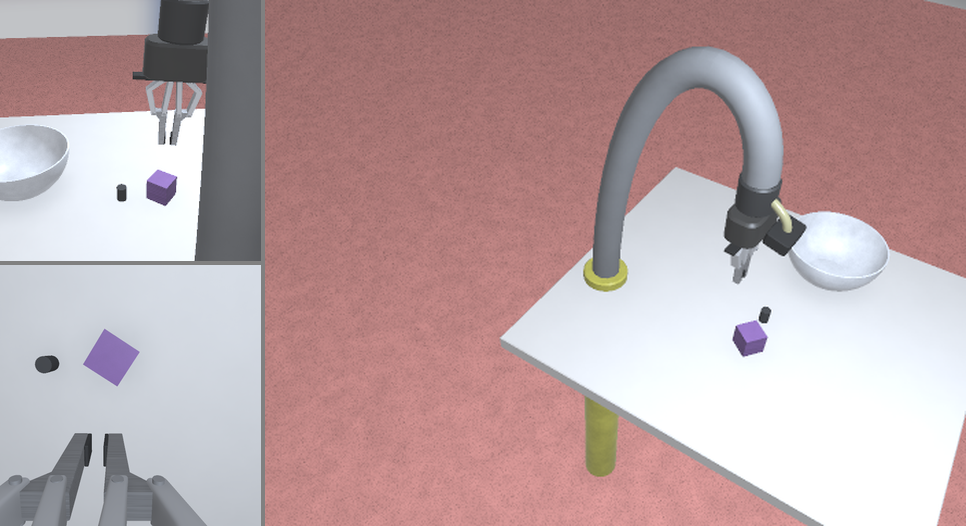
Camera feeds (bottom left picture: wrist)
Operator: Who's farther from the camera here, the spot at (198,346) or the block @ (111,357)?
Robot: spot at (198,346)
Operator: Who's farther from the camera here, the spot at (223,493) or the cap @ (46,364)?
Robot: spot at (223,493)
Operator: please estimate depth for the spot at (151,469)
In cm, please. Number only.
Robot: 30.6
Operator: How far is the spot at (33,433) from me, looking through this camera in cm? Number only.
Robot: 29.6
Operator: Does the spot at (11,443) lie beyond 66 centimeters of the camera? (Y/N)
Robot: N
